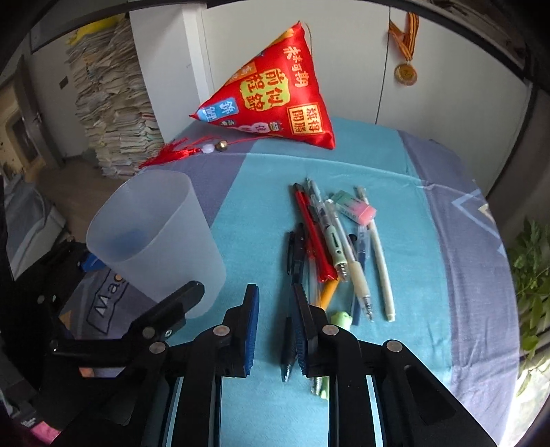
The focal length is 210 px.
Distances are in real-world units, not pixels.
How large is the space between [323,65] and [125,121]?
0.983 m

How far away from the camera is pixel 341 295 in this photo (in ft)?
0.540

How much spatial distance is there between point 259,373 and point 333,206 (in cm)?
16.6

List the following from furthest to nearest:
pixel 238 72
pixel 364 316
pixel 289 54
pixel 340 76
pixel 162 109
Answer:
1. pixel 162 109
2. pixel 340 76
3. pixel 238 72
4. pixel 289 54
5. pixel 364 316

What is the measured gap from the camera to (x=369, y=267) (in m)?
0.177

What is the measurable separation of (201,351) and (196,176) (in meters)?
0.248

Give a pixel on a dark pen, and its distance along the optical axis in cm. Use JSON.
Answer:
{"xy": [288, 344], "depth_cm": 13.5}

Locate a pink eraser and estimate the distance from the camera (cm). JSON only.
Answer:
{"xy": [356, 210], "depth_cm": 20.1}

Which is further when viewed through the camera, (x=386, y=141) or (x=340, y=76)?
(x=340, y=76)

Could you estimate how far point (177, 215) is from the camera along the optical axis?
9.5 centimetres

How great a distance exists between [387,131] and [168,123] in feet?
2.393

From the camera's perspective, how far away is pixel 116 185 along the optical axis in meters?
1.153

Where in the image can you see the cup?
(155,237)

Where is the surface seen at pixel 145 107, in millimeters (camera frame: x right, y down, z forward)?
(-572, -572, 693)

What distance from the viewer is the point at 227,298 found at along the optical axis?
16.8 cm

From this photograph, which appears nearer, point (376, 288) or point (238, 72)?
point (376, 288)

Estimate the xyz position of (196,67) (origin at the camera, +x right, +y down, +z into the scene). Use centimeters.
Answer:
(-23.6, -51.6, 46.9)

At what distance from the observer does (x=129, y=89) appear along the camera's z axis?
61.1cm

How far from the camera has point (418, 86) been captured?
36.9cm

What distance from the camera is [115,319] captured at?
0.150 metres
